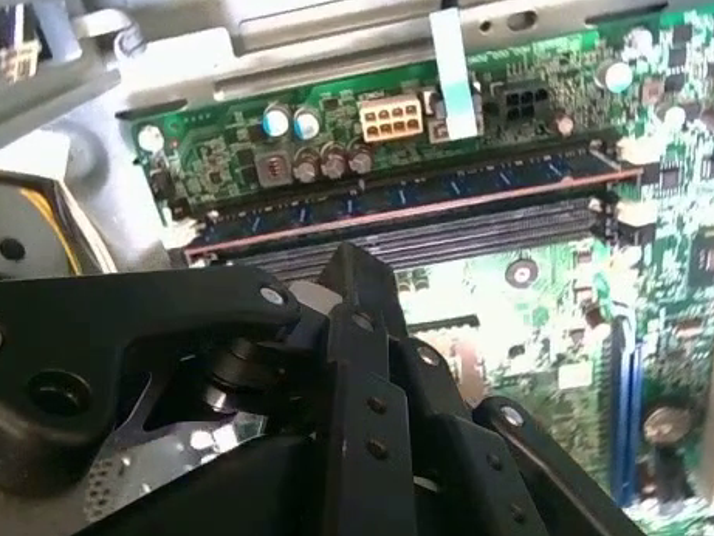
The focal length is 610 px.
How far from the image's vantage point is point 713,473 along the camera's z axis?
0.869 feet

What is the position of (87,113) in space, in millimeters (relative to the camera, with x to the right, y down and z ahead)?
(-93, -53, 209)

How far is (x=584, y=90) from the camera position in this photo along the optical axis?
20.0 centimetres

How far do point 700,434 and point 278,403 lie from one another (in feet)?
0.752

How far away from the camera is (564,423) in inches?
10.34

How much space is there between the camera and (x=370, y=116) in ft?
0.638

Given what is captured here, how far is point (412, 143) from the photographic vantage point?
202mm

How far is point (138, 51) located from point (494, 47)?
0.354 feet

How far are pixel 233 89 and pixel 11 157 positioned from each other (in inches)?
2.82

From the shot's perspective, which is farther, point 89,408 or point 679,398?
point 679,398

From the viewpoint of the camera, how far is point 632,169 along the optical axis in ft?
0.589

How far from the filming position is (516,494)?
0.086m

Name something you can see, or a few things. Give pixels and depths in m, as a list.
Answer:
- ram [409,202]: 0.184 m

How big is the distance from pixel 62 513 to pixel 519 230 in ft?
0.591

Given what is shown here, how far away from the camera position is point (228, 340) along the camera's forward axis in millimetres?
104

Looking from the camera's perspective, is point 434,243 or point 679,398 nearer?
point 434,243

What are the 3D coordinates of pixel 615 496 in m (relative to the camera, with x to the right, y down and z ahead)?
(0.116, 0.103, 0.273)
